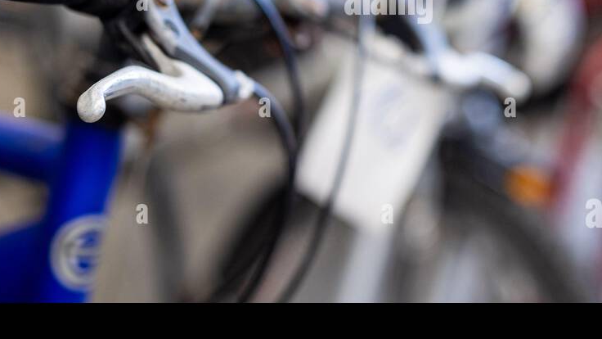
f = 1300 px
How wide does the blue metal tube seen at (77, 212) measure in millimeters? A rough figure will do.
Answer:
32
